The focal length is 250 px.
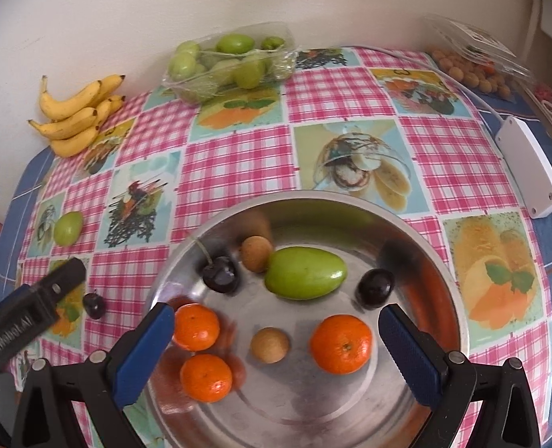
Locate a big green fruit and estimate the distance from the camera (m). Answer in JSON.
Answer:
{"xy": [305, 272], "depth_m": 0.155}

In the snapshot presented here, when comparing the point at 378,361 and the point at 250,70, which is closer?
the point at 378,361

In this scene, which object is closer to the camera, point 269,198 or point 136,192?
point 269,198

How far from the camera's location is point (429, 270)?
5.60 inches

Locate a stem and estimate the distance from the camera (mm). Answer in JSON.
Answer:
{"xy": [203, 250], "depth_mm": 183}

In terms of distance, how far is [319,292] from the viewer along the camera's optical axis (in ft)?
0.512

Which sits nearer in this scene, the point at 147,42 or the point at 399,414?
the point at 399,414

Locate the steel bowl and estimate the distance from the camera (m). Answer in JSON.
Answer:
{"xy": [350, 422], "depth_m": 0.129}

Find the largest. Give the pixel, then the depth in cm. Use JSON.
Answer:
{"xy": [341, 344], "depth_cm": 12.8}

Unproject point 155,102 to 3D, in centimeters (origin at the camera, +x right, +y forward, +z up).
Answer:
(-20.6, 34.8, 21.1)

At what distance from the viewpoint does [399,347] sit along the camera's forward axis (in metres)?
0.082

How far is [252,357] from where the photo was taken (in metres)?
0.165

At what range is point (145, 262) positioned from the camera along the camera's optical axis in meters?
0.216

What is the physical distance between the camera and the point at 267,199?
18.0cm

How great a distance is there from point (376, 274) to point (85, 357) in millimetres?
304

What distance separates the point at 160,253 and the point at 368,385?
21.3cm

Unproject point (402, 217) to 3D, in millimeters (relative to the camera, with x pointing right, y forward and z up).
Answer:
(107, 189, 7)

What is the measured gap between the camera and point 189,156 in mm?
262

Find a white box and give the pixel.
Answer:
(526, 173)

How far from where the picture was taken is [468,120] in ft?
0.715

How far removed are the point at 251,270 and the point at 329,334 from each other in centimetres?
7.5

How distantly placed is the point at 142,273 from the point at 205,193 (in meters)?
0.102
